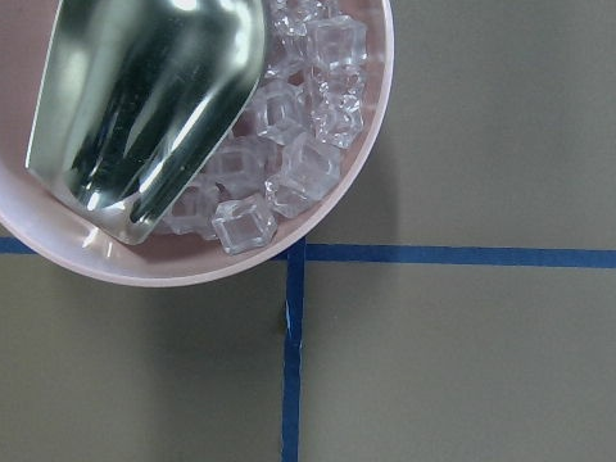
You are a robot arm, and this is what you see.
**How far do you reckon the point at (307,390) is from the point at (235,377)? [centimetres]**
From the point at (307,390) to the point at (235,377) it is 4.2 cm.

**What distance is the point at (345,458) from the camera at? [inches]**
The camera is separated from the point at (345,458) by 13.0 in.

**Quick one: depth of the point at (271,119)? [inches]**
From the viewpoint of this photo, the point at (271,119) is 11.7 in away.

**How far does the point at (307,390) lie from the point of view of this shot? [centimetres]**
Along the camera's viewing axis, the point at (307,390) is 33.6 cm out.

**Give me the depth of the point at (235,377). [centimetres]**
From the viewpoint of this photo, the point at (235,377) is 34.2 cm away.

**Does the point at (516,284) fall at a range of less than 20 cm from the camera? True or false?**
false

